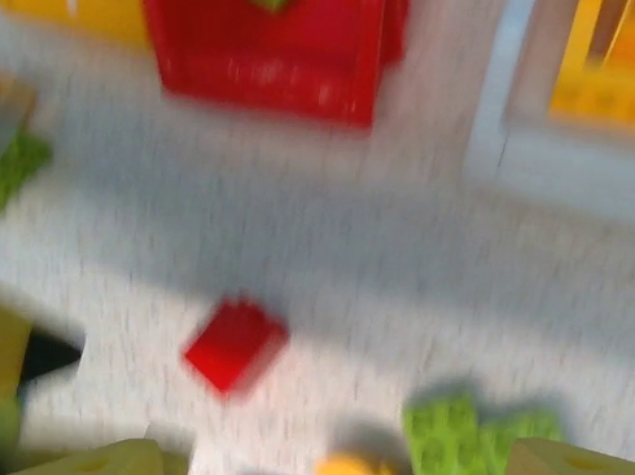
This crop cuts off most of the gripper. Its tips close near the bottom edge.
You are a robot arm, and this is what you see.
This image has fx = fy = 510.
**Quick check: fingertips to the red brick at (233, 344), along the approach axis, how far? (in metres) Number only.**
0.132

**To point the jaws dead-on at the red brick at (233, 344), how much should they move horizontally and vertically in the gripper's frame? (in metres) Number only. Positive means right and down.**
(-0.045, 0.063)

